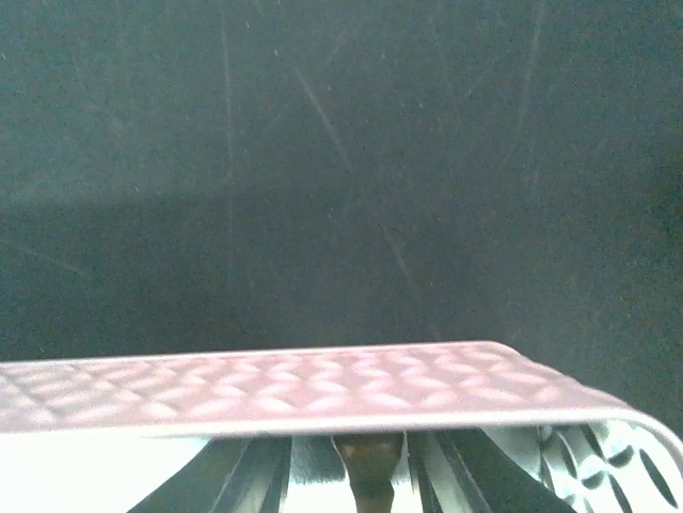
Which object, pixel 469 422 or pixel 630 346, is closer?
pixel 469 422

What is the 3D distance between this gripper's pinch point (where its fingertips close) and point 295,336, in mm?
21

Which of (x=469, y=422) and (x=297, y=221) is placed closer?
(x=469, y=422)

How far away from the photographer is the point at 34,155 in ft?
0.34

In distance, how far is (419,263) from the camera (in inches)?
4.18

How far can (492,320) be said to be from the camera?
10.7 cm

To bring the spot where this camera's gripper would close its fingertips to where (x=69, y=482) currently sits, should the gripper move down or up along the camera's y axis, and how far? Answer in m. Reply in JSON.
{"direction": "down", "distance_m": 0.021}

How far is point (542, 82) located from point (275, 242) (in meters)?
0.08

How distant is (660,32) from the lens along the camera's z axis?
11.0 centimetres

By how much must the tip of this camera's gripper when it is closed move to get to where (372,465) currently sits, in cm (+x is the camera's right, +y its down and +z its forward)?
(0.4, 0.7, -1.5)

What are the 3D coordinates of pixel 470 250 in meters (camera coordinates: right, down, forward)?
(0.034, -0.002, 0.107)

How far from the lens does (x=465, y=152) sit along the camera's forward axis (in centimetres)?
10.7

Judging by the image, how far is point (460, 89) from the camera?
107 mm

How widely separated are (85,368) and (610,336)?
13.1 cm

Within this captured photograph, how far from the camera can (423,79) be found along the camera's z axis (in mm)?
107

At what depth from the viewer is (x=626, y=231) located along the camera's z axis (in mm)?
108

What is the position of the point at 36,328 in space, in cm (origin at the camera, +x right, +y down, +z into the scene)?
(-7.5, 1.8, 10.2)

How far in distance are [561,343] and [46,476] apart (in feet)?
0.43

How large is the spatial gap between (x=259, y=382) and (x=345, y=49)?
83 millimetres

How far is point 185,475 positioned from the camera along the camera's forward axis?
0.183ft

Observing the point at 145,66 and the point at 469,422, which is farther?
the point at 145,66

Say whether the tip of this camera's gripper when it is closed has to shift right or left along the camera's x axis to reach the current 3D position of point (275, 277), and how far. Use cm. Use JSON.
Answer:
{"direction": "left", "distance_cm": 1.8}

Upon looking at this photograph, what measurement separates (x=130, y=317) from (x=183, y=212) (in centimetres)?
2.9

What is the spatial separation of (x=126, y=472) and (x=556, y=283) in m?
0.12

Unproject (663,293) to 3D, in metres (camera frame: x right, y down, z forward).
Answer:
(0.086, 0.009, 0.109)
